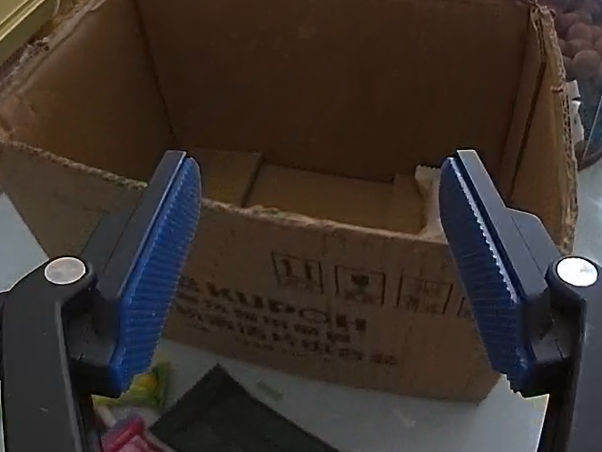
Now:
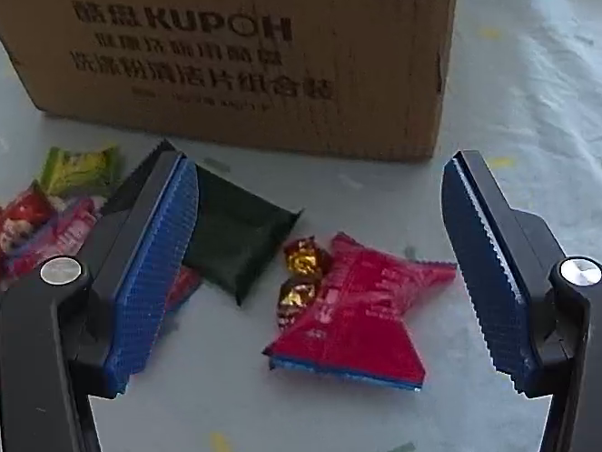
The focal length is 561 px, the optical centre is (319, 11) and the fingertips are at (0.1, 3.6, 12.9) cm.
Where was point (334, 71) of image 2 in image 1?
[404, 351]
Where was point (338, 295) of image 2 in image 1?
out of view
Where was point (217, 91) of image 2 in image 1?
[278, 344]
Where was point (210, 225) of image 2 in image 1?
[259, 451]
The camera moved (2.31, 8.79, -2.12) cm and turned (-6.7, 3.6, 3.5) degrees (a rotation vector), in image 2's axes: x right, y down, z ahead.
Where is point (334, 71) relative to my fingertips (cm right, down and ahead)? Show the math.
In image 1: (404, 351)
Lens distortion: too large to triangulate
Depth ≈ 23.5 cm
Right of the camera = (x - centre x) · depth / focal length = (334 - 319) · 23.5 / 561 = 0.6 cm
Down from the camera = (y - centre y) · depth / focal length = (71 - 11) · 23.5 / 561 = 2.5 cm
Offset = (right, down, depth) - fingertips = (0.6, 2.5, 23.5) - (0.1, 3.6, 12.9) = (0.5, -1.1, 10.6) cm
Between the fingers? no
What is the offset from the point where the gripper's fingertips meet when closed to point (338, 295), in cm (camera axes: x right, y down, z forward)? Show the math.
In image 1: out of view, so can't triangulate
Depth ≈ 19.2 cm
Right of the camera ≈ 0.7 cm
Down from the camera ≈ 10.7 cm
Offset = (right, down, depth) - fingertips = (0.7, 10.7, 19.2) - (0.1, 3.6, 12.9) = (0.6, 7.1, 6.3) cm
Between the fingers? no
